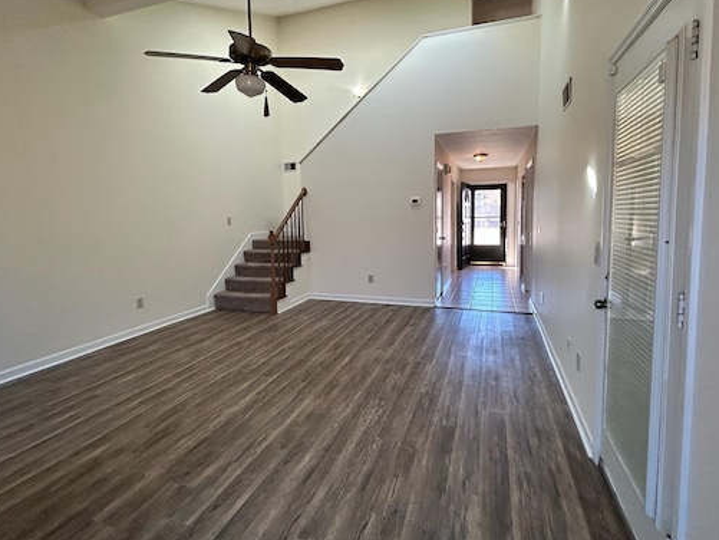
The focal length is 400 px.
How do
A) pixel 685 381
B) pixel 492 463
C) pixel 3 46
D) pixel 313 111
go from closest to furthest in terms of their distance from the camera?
pixel 685 381 → pixel 492 463 → pixel 3 46 → pixel 313 111

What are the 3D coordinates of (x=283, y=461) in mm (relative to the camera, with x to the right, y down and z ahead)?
(-452, 1125, 2429)

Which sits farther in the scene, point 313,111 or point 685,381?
point 313,111

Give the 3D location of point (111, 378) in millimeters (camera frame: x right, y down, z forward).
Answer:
(-2263, 973, 3677)

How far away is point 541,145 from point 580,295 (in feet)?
9.62

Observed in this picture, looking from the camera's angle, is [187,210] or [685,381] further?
[187,210]

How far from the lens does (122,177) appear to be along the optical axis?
4.57 metres

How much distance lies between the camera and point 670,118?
1383 mm

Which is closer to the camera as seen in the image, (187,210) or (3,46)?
(3,46)

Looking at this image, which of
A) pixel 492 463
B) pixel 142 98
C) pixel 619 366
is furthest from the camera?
pixel 142 98

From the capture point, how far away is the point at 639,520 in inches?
68.0

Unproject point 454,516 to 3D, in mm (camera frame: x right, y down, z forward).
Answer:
(452, 1169, 1981)

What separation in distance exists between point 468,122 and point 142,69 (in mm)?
4329

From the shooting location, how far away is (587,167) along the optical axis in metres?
2.57

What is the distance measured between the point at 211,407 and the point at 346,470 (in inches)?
51.4

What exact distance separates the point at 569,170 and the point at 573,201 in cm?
34

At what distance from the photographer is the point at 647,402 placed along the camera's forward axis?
161 centimetres

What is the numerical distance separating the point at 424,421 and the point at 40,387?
331cm

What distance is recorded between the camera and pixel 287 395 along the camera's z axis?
327 cm

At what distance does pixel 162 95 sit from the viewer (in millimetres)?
5006

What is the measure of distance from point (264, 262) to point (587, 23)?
5.25 metres

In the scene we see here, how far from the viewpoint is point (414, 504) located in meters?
2.06

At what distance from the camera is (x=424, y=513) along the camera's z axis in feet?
6.58
